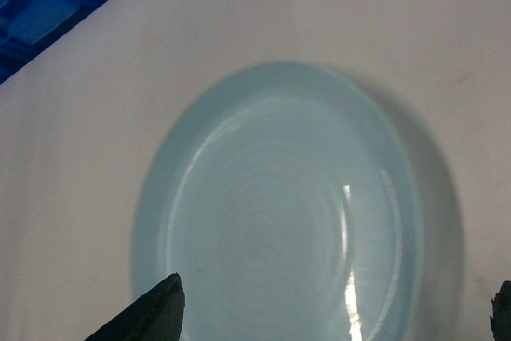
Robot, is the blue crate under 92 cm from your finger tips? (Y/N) Y.
